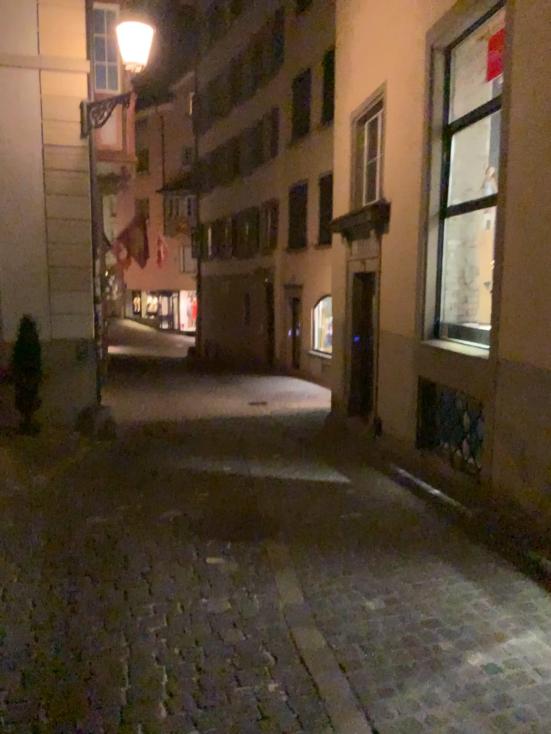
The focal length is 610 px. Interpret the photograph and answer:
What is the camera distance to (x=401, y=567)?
3906 mm

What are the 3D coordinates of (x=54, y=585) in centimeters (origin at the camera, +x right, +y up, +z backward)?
(-130, -133, -360)

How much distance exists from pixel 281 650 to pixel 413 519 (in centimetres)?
217

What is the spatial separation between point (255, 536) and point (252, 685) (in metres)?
1.91

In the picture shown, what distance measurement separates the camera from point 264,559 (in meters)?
4.12

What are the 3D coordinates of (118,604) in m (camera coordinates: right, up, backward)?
(-0.86, -1.36, -3.37)

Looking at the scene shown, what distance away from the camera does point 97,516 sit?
4910 mm

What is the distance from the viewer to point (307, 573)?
3865 mm

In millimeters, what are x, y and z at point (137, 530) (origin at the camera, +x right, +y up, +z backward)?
(-1033, -1298, -4625)

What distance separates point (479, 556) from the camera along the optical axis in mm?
4094

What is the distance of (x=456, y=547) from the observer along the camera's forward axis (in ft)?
14.0

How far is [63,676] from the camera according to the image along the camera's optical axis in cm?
268

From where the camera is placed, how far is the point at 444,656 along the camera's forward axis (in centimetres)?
289

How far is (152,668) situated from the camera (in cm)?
278
